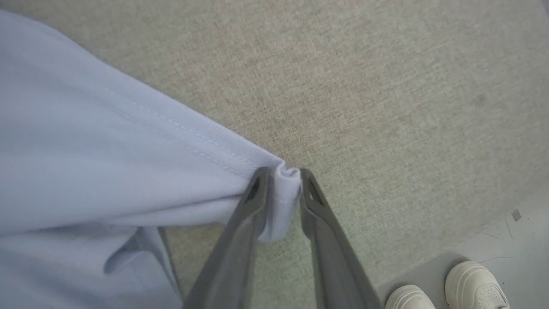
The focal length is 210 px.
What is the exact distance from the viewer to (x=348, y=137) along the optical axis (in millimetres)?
110

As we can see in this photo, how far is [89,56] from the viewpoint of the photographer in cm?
8.9

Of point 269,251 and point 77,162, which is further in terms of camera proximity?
point 269,251

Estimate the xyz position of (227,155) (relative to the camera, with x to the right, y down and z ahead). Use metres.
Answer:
(-0.021, 0.001, 0.097)

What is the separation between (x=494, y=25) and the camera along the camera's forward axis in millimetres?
111

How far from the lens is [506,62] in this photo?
0.112 m

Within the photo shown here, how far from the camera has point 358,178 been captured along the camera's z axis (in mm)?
111

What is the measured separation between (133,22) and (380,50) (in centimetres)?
12.4

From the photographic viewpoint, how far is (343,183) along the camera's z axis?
0.110 meters

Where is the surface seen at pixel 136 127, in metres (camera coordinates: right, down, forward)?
(-0.061, -0.011, 0.092)

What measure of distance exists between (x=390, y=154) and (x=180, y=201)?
0.346ft

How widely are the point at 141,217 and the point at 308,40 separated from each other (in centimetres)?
11.4

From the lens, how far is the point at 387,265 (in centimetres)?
10.9

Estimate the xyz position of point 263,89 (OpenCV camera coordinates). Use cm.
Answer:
(-0.5, -3.1, 10.4)

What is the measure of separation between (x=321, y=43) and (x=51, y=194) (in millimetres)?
138

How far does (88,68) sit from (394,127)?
14.7 centimetres

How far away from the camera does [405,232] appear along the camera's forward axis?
4.39 inches

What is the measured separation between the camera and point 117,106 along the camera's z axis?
9.1cm

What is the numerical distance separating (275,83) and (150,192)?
75 millimetres

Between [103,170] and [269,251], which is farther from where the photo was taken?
[269,251]

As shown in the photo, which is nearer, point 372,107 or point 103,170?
point 103,170
